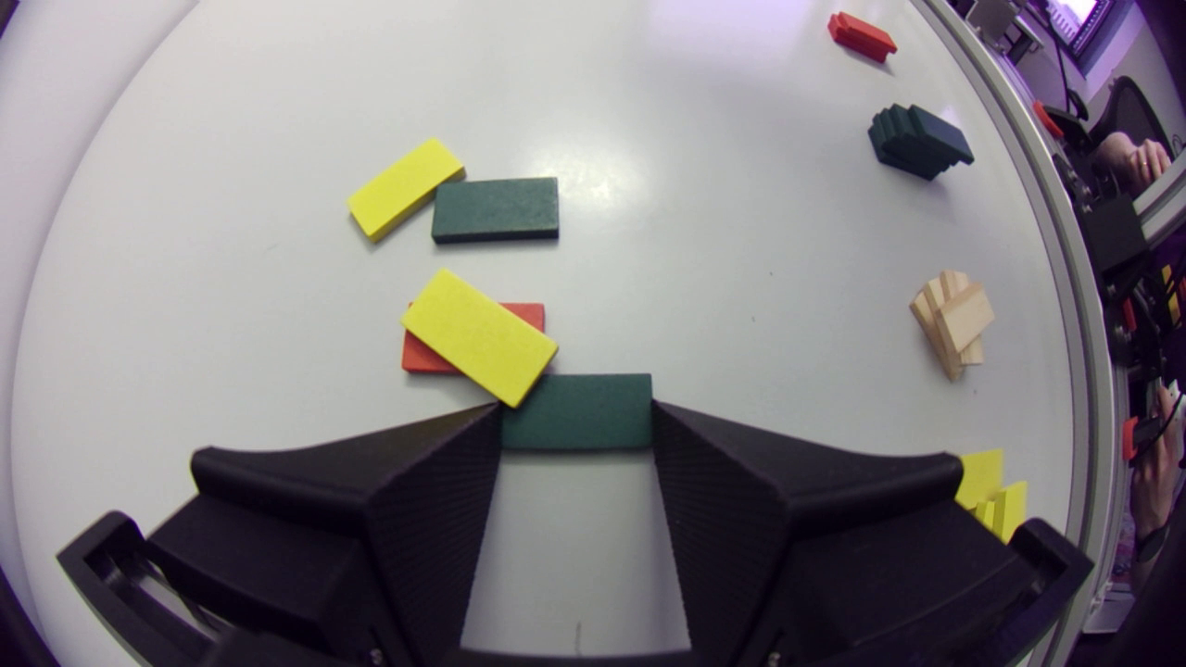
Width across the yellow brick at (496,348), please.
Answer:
About 0.020m.
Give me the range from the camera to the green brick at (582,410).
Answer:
About 0.124m.
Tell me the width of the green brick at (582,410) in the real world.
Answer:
About 0.023m.
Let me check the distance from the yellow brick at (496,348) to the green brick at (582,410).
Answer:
About 0.033m.
